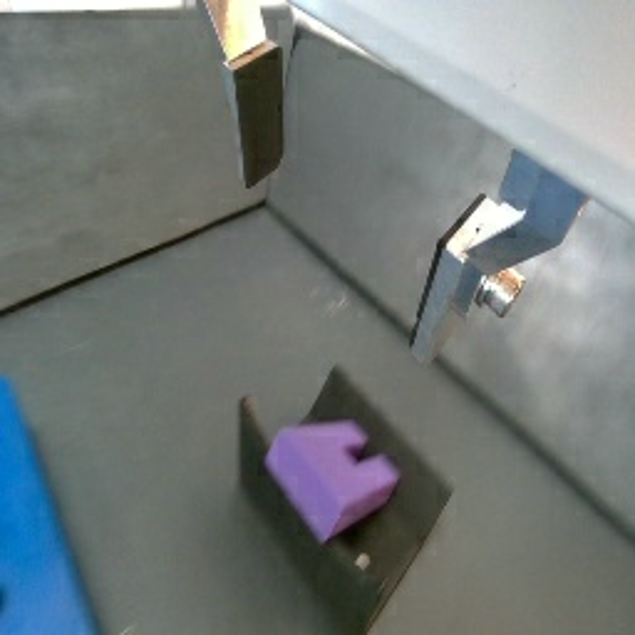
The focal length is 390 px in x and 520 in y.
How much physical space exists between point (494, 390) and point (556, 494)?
0.275 ft

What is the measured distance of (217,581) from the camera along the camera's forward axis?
0.258 metres

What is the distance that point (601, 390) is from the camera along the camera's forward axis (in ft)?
1.128

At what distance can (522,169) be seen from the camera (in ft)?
0.297

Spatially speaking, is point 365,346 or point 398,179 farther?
point 398,179

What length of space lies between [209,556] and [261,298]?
0.220 m

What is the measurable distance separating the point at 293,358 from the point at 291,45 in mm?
394

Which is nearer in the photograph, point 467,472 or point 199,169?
point 467,472

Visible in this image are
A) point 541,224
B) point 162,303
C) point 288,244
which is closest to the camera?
point 541,224

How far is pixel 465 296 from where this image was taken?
0.361ft

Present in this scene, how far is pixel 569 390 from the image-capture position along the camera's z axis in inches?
13.94

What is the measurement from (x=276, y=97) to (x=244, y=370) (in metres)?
0.249

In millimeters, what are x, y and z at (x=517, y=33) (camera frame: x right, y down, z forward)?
(32, -33, 60)

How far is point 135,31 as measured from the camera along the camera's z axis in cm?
44.9

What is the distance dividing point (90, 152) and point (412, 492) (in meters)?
0.411

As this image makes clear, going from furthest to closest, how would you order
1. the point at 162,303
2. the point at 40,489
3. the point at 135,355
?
1. the point at 162,303
2. the point at 135,355
3. the point at 40,489

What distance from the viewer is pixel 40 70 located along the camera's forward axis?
39.2cm

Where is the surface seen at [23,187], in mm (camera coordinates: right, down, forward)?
(-283, -99, 380)

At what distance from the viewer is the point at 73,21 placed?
410mm

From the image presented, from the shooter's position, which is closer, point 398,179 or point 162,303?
point 162,303

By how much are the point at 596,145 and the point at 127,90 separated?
0.492 m

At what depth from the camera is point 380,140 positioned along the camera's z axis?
0.487 metres

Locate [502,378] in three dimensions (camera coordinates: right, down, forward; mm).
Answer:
(189, 43, 379)
